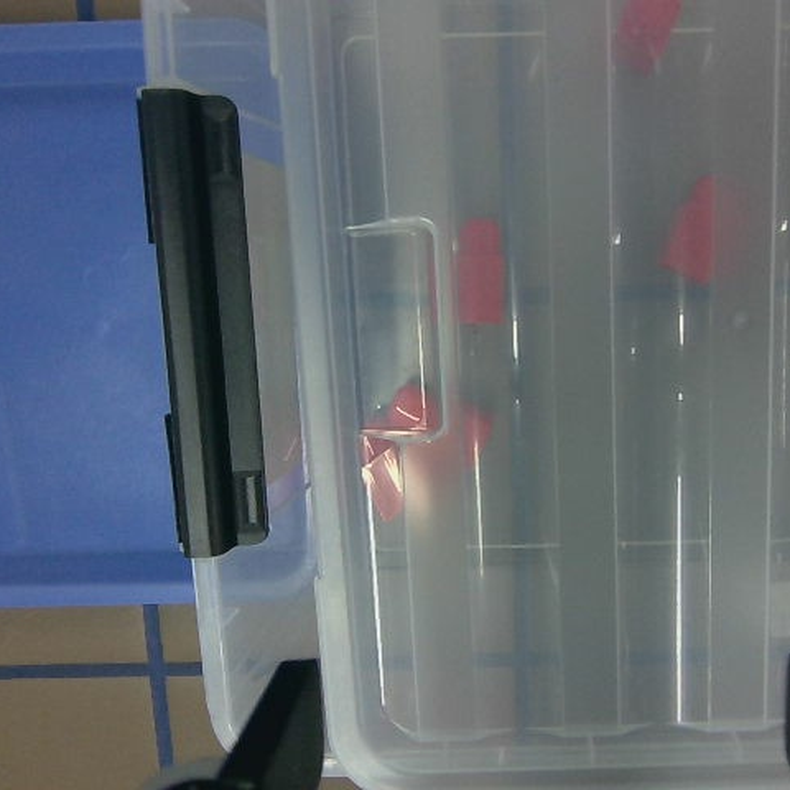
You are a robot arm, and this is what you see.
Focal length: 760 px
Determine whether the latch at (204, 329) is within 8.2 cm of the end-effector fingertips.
no
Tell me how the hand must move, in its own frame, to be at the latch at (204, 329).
left 12.3 cm, then up 6.8 cm, then forward 14.0 cm
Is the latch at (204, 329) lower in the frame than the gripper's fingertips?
no
